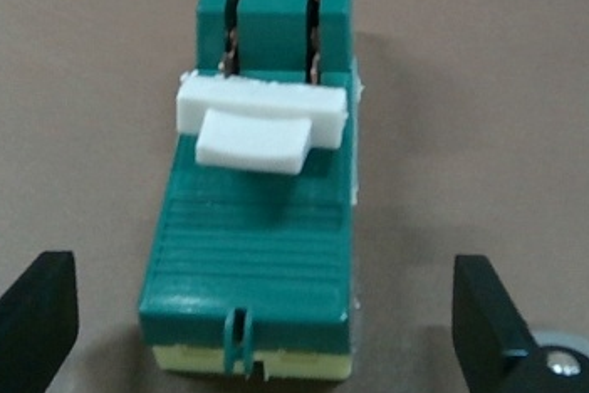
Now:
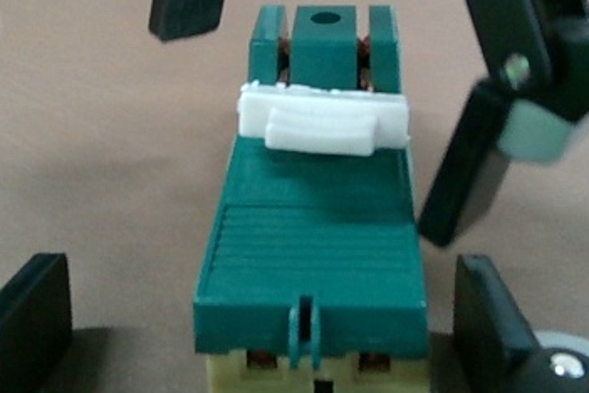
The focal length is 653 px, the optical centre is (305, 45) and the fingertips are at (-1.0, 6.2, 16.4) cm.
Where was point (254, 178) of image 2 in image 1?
[198, 168]
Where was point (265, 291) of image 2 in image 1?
[203, 300]
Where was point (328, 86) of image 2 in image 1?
[269, 73]
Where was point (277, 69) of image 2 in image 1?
[226, 35]
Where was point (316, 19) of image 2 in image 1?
out of view
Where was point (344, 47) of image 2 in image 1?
[293, 16]
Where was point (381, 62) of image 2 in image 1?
[329, 36]
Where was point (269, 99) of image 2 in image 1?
[205, 99]
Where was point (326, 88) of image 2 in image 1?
[266, 79]
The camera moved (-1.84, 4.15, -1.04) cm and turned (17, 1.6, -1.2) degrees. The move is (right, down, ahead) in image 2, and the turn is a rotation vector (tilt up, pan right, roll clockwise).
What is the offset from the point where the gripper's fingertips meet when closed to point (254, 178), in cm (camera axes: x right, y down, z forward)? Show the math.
In image 1: (198, 168)
Lens distortion: small
With the camera's turn undone = (198, 168) rotated by (-17, -1.6, 1.2) degrees = (161, 386)
Disparity in y = 386 - 178 = 208 px
Pixels from centre = 386 - 45 = 341 px
Depth = (focal length × move down - pixels from centre × move ahead) / disparity = (653 × 4.15 - 341 × (-1.04)) / 208 = (2709.95 - (-354.64)) / 208 = 3064.59 / 208 = 14.7 cm
Right of the camera = (x - centre x) × depth / focal length = (254 - 305) × 14.7 / 653 = -1.1 cm
Down from the camera = (y - centre y) × depth / focal length = (178 - 45) × 14.7 / 653 = 3.0 cm
From the fingertips = (right, down, depth) - fingertips = (-1.1, 3.0, 14.7) - (-1.0, 6.2, 16.4) = (-0.1, -3.2, -1.7) cm
If I closed now, would that point be between the fingertips? no
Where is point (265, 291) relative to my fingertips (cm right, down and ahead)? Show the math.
In image 1: (203, 300)
Lens distortion: small
With the camera's turn undone = (203, 300) rotated by (-17, -1.6, 1.2) degrees = (154, 561)
Disparity in y = 561 - 291 = 270 px
Pixels from centre = 561 - 45 = 516 px
Depth = (focal length × move down - pixels from centre × move ahead) / disparity = (653 × 4.15 - 516 × (-1.04)) / 270 = (2709.95 - (-536.64)) / 270 = 3246.59 / 270 = 12.0 cm
Right of the camera = (x - centre x) × depth / focal length = (265 - 305) × 12.0 / 653 = -0.7 cm
Down from the camera = (y - centre y) × depth / focal length = (291 - 45) × 12.0 / 653 = 4.5 cm
From the fingertips = (right, down, depth) - fingertips = (-0.7, 4.5, 12.0) - (-1.0, 6.2, 16.4) = (0.3, -1.7, -4.4) cm
If I closed now, would that point be between the fingertips? no
